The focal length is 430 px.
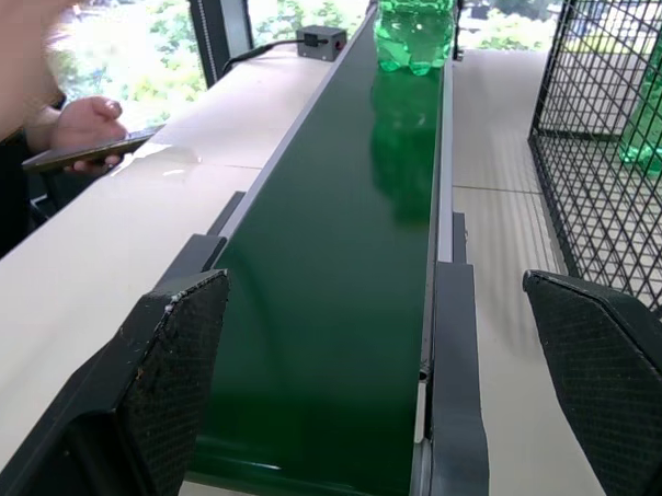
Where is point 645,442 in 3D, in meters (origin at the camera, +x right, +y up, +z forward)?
(0.046, -0.028, 0.061)

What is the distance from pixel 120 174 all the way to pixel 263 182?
0.233m

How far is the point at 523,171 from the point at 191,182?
0.277 m

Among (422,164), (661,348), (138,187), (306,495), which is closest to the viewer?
(661,348)

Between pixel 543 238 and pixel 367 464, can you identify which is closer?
pixel 367 464

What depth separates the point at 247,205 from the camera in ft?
0.651

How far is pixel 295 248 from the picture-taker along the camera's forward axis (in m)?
0.174

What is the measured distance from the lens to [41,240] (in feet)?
1.023

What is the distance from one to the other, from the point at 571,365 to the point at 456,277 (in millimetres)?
77

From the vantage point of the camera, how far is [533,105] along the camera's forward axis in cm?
44.7

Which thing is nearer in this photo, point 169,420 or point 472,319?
point 169,420

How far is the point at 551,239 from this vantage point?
0.935ft

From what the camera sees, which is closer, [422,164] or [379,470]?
[379,470]

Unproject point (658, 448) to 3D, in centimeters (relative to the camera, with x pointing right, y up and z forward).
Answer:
(4.5, -2.8, 5.8)

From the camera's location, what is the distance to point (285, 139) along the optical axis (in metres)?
0.250

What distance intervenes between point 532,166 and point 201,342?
1.142ft

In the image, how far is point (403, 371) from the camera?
131 mm

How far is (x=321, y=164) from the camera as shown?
22.6 centimetres

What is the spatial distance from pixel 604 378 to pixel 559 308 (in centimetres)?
1.8

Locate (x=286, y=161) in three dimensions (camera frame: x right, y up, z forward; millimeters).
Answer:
(-23, 46, 228)

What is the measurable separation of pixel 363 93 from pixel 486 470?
25.4 centimetres

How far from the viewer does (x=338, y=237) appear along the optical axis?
0.180 m

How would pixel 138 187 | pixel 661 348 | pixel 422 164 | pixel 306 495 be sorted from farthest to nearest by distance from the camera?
pixel 138 187 > pixel 422 164 > pixel 306 495 > pixel 661 348
